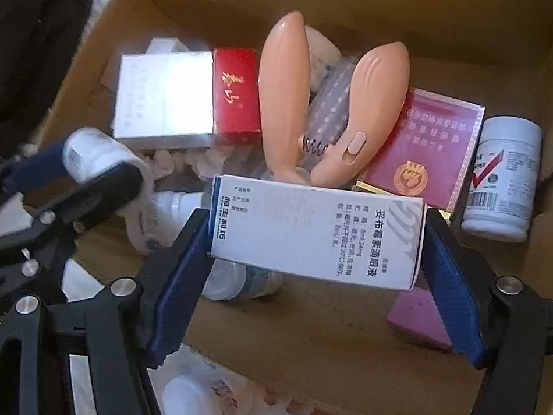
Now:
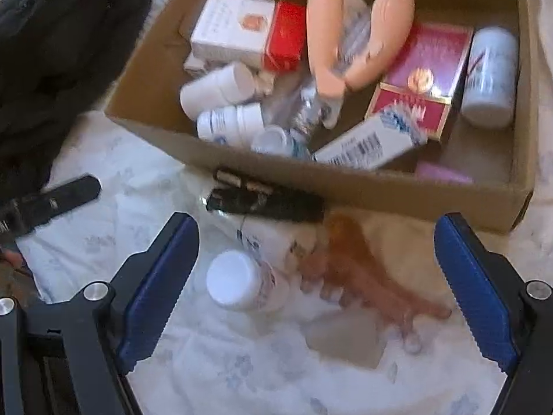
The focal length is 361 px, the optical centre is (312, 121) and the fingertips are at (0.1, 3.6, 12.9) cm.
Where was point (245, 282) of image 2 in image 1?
out of view
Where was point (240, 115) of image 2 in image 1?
[177, 210]
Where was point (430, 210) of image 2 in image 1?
[409, 381]
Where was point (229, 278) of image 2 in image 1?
[185, 409]
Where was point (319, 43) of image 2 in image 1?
[277, 129]
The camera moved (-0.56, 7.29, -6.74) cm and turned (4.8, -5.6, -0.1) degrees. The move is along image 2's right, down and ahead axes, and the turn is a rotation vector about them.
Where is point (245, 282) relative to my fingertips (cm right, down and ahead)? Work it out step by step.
Match in image 1: out of view, so can't triangulate
Estimated depth ≈ 19.6 cm
Right of the camera ≈ -3.9 cm
Down from the camera ≈ 9.6 cm
From the fingertips = (right, down, depth) - fingertips = (-3.9, 9.6, 19.6) - (0.1, 3.6, 12.9) = (-4.0, 6.0, 6.7) cm
Would the fingertips close on that exact spot? no
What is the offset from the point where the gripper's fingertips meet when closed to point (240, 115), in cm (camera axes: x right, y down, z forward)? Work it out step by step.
Match in image 1: (177, 210)
Lens distortion: noticeable, but triangulation still works here
With the camera's turn undone = (177, 210) rotated by (-4.8, 5.6, 0.1) degrees = (213, 239)
Disparity in y = 239 - 115 = 124 px
Pixels from centre = 239 - 121 = 118 px
Depth = (focal length * move down - pixels from centre * move ahead) / disparity = (361 * 7.29 - 118 * (-6.74)) / 124 = (2631.69 - (-795.32)) / 124 = 3427.01 / 124 = 27.6 cm
Right of the camera = (x - centre x) * depth / focal length = (240 - 312) * 27.6 / 361 = -5.5 cm
Down from the camera = (y - centre y) * depth / focal length = (115 - 121) * 27.6 / 361 = -0.5 cm
From the fingertips = (right, down, depth) - fingertips = (-5.5, -0.5, 27.6) - (0.1, 3.6, 12.9) = (-5.6, -4.1, 14.7) cm
Would the fingertips close on that exact spot? no
